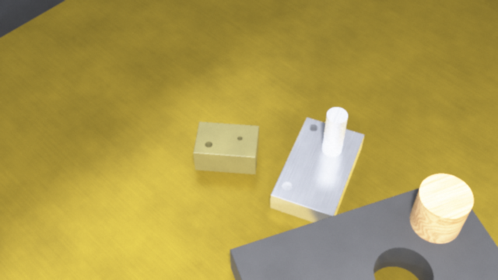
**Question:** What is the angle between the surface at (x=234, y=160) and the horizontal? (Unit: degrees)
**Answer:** 90°

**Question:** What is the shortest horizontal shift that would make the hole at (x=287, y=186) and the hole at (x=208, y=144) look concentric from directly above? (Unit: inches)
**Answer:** 3 in

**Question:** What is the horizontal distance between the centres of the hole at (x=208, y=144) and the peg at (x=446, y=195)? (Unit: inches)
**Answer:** 9 in

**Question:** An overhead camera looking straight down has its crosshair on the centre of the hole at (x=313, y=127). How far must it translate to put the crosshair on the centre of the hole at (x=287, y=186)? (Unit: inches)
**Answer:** 3 in

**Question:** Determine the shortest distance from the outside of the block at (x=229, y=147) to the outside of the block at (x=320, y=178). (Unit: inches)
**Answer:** 1 in

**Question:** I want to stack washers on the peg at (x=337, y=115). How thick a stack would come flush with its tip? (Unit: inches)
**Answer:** 2 in

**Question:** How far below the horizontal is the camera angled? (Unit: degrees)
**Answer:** 52°

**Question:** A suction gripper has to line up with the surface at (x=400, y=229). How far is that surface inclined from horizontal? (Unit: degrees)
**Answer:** 0°

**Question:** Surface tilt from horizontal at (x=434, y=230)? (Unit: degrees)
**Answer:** 90°

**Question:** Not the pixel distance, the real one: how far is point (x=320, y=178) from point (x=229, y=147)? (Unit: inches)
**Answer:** 4 in

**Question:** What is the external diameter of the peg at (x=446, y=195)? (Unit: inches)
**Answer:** 2 in

